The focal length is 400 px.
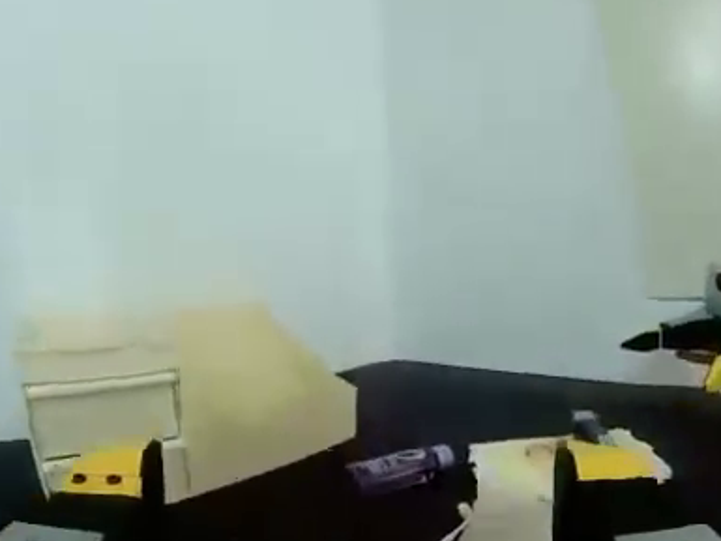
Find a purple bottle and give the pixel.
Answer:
[401,468]

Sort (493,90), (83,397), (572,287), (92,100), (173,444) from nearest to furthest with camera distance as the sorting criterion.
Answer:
(83,397) < (173,444) < (92,100) < (572,287) < (493,90)

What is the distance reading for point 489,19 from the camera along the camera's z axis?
27.68 inches

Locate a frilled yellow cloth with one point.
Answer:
[515,463]

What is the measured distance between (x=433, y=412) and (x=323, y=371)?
0.17 m

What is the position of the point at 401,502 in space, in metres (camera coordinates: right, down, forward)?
(0.035, 0.200, 0.299)

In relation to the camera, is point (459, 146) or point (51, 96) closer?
point (51, 96)

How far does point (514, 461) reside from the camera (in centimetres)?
32.7

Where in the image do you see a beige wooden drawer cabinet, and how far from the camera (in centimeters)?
(133, 405), 25.8 centimeters

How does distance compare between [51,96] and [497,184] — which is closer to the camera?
[51,96]

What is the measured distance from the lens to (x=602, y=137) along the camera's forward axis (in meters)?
0.59

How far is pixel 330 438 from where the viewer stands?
0.41 meters

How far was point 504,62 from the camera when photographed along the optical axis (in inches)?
27.32

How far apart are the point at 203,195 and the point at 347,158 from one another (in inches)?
12.93

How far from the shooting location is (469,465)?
0.35 meters

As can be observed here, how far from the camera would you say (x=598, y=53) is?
22.36 inches

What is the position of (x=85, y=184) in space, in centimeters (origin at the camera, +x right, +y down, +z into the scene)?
(-34.2, -10.7, 39.8)

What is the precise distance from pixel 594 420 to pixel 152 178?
1.978ft

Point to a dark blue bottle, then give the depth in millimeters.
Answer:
[585,425], 324 millimeters

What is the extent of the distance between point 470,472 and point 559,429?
155 millimetres

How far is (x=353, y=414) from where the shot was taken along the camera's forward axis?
0.44 m
